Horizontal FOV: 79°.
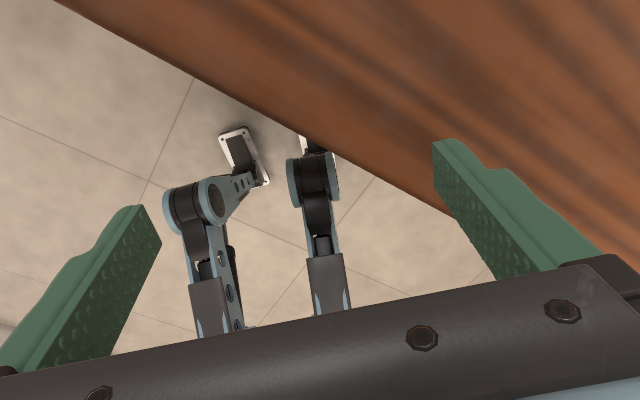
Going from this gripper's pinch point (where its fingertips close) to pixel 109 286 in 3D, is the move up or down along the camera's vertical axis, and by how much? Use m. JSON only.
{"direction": "down", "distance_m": 0.028}

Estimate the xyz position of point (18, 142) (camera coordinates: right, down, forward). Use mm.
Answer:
(-860, -164, 1115)

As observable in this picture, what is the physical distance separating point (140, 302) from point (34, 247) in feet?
1.314

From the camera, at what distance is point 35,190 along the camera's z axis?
1.203 metres

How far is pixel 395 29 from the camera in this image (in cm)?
29.9

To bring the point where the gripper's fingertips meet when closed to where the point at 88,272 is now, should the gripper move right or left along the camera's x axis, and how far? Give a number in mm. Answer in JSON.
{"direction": "left", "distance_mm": 57}

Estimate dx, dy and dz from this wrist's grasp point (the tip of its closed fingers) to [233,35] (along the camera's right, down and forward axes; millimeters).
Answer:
(-54, -123, 144)

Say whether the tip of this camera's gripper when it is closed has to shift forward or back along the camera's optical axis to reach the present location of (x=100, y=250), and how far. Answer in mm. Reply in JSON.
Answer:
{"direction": "back", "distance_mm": 29}

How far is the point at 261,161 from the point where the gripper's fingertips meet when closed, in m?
1.024

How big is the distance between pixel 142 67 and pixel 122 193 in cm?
41.5

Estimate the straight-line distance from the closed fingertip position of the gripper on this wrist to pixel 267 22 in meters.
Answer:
0.194

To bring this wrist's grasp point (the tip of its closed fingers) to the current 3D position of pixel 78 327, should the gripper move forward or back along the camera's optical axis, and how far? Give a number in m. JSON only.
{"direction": "back", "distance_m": 0.050}

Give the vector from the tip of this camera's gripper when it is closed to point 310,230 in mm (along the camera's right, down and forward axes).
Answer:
(-5, 56, 537)

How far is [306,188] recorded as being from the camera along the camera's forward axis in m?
0.688

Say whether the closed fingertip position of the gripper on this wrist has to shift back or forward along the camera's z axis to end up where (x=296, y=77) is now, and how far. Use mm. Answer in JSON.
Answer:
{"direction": "forward", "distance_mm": 164}

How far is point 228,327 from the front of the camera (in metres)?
0.681

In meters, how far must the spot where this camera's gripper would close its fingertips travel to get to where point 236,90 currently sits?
0.197

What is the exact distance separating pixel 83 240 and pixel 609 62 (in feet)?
4.781

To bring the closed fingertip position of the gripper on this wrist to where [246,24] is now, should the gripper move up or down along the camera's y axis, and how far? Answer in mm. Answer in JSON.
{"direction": "up", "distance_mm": 130}

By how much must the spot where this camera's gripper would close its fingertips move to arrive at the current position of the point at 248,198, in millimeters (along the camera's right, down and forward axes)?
(-218, -3, 1102)
